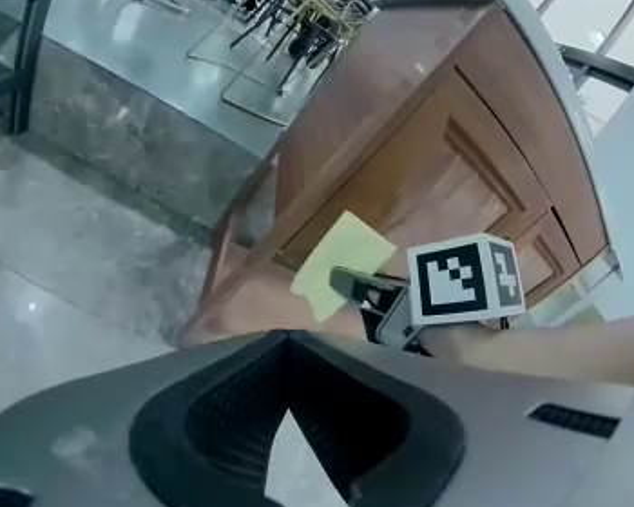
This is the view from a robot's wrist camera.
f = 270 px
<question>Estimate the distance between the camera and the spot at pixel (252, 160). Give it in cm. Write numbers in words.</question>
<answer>Sixty-five centimetres</answer>
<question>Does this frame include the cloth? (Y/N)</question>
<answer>Y</answer>
